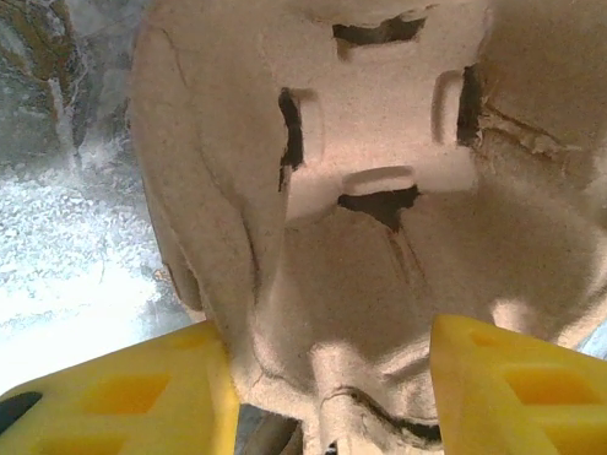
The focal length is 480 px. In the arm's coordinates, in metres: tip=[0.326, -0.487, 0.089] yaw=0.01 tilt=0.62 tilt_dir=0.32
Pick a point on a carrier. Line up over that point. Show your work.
Carrier: pixel (385, 136)
Spot straight below the gripper: (298, 308)
Error right in the picture ≈ 0.044 m
Error up in the picture ≈ 0.029 m
Picture right, in the arm's axes = (cos(yaw), sin(yaw)) = (cos(0.01), sin(0.01)) = (1.000, 0.010)
Picture up, in the arm's axes = (-sin(yaw), cos(yaw)) = (-0.010, 1.000)
Move = error right × picture right + error up × picture up = 0.044 × (1.000, 0.010) + 0.029 × (-0.010, 1.000) = (0.044, 0.029) m
Target = tip + move = (0.326, -0.487) + (0.044, 0.029) = (0.370, -0.458) m
Length of the move = √(0.044² + 0.029²) = 0.053 m
Lined up before moving (within 0.02 m)? 0.053 ≥ 0.02, so no
